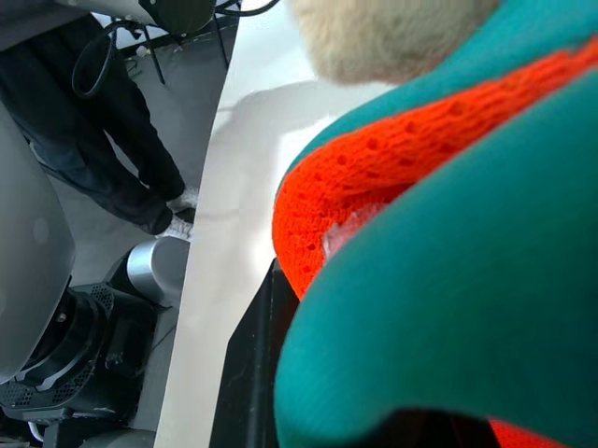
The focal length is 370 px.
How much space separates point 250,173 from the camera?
12.99 inches

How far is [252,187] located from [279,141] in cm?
5.6

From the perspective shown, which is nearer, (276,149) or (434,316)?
(434,316)

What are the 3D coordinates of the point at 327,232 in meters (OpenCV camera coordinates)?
(0.006, 0.002, 0.065)

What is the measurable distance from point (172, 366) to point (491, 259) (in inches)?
9.77

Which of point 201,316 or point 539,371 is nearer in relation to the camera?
point 539,371

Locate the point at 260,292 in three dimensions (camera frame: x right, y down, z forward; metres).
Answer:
(-0.006, 0.013, 0.070)

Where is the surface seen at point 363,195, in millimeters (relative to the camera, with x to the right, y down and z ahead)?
(12, -5, 63)

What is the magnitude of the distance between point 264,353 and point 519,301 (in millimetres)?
38

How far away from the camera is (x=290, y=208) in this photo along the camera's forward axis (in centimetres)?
6.4

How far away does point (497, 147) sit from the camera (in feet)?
0.16

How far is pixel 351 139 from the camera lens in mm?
57

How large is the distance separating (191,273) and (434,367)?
10.23 inches

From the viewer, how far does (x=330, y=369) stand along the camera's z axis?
0.05 meters

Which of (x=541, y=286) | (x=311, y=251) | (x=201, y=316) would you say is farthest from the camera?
(x=201, y=316)

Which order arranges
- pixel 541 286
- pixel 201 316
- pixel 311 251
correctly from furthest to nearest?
pixel 201 316 → pixel 311 251 → pixel 541 286

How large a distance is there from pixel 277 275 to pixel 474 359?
0.118 feet

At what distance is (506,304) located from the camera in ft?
0.15

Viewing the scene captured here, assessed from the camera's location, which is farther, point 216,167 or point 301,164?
point 216,167

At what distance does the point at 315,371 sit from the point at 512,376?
0.086 feet

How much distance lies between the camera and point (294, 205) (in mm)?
63

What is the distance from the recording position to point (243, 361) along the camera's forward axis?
2.43 inches

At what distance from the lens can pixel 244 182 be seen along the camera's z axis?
0.32m
